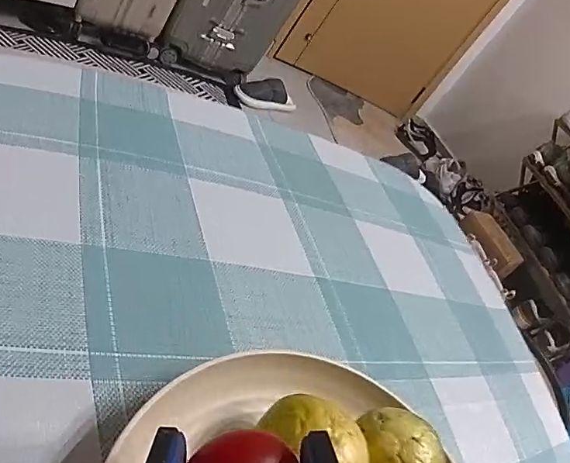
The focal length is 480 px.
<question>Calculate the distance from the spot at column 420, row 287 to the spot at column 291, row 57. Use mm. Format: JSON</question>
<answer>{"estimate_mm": 2550}</answer>
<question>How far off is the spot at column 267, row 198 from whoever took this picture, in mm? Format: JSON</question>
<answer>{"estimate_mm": 427}</answer>
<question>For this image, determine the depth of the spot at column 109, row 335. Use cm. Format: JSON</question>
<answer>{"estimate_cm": 24.3}</answer>
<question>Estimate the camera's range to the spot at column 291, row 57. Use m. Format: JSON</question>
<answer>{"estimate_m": 2.767}</answer>
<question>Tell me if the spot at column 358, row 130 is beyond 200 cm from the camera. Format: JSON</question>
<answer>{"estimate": true}</answer>
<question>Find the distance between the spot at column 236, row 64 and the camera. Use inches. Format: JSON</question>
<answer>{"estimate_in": 77.1}</answer>
